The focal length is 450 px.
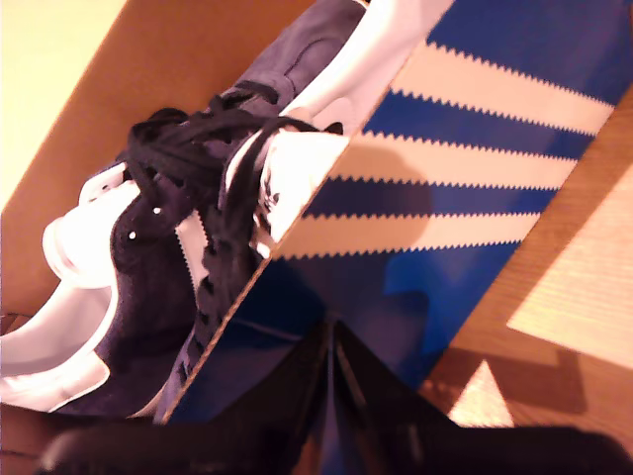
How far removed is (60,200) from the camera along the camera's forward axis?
9.61 inches

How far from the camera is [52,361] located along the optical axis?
0.765 ft

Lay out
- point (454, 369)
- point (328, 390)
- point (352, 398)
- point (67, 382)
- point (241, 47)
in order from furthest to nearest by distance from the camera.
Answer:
1. point (241, 47)
2. point (67, 382)
3. point (454, 369)
4. point (328, 390)
5. point (352, 398)

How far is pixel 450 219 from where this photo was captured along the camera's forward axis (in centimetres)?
14.5

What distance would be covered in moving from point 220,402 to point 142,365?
0.12 metres

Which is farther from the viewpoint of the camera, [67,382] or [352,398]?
[67,382]

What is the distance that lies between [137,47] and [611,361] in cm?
25.1

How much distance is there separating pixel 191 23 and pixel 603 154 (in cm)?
20.9

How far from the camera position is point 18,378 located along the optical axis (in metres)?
0.21

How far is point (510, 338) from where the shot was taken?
179mm

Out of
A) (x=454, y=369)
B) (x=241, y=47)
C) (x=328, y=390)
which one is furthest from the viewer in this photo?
(x=241, y=47)

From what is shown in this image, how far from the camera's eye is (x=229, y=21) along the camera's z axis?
254 mm

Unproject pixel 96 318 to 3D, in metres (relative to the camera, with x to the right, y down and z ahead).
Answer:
(-0.125, 0.045, 0.250)

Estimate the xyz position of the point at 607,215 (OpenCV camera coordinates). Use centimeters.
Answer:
(11.0, -0.9, 17.4)

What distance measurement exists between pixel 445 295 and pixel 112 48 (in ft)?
0.65

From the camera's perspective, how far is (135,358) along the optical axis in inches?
8.48

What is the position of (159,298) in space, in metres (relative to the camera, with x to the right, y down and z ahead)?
(-0.075, 0.028, 0.207)

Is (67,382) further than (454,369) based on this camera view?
Yes

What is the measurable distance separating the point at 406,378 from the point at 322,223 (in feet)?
0.32

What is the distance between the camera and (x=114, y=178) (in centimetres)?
20.7

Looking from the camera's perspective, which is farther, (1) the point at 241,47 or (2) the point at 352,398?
(1) the point at 241,47

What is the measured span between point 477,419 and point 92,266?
0.17 m

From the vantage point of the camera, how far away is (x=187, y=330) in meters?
0.22
